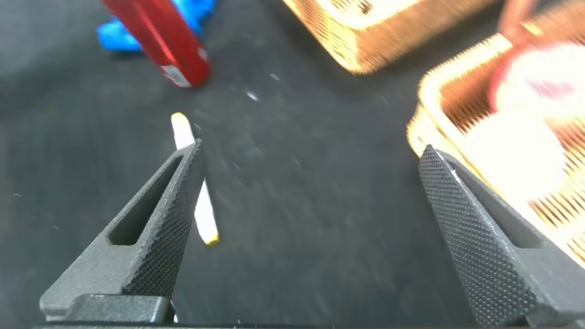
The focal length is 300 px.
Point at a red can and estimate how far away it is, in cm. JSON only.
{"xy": [151, 18], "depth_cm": 28.3}
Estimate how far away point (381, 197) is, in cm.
26.9
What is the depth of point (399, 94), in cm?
30.8
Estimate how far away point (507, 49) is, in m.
0.233
